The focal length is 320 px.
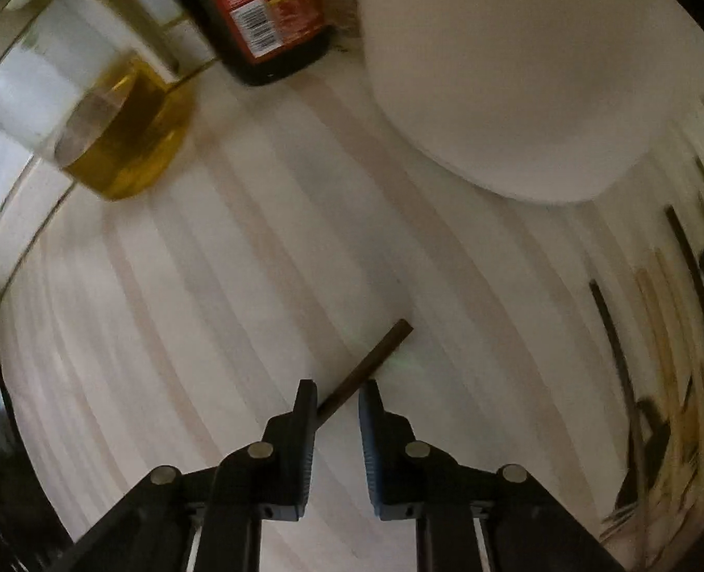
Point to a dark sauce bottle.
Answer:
(266, 16)

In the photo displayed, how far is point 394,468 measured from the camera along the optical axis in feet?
0.238

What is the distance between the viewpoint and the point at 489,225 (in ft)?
0.421

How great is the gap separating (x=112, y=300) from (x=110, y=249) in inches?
1.23

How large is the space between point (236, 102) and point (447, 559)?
21.0 cm

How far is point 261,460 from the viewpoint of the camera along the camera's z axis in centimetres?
6.8

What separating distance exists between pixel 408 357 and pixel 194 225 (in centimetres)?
11.8

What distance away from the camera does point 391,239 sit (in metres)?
0.132

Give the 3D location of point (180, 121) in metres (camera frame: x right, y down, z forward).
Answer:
(-0.097, -0.097, 0.147)

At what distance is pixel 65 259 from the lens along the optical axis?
0.151 metres

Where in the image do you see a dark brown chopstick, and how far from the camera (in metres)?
(375, 356), 0.125 metres

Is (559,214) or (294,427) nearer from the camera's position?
(294,427)

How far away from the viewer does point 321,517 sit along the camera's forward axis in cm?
11.5

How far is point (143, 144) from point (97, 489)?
0.218 meters

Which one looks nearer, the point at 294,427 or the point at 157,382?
the point at 294,427

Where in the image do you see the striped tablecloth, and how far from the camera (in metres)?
[230,265], 0.137 metres

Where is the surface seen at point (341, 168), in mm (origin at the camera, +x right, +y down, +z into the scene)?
(-4, -54, 139)

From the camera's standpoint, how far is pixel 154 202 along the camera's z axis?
0.483 ft

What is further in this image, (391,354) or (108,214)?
(108,214)

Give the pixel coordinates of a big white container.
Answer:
[515, 73]

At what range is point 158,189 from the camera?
14.8cm
